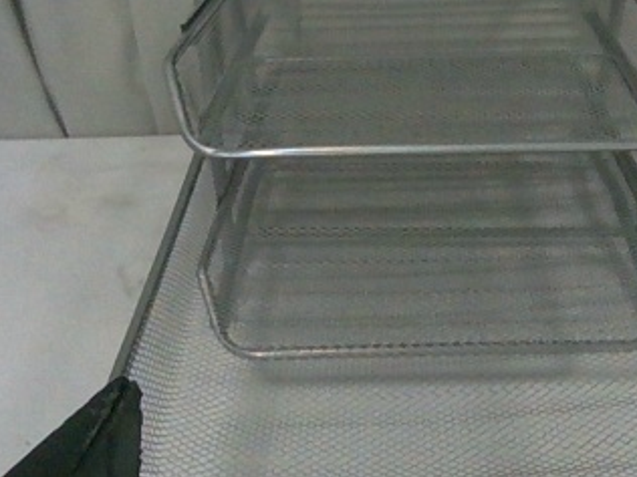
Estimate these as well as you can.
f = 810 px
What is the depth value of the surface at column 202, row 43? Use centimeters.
51.3 cm

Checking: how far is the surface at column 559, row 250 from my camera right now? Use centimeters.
56.2 cm

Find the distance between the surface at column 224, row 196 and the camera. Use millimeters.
508 mm

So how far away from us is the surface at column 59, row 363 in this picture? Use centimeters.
51.9 cm

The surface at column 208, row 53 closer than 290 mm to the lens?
nope

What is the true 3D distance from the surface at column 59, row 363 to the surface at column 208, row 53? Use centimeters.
21.9 cm

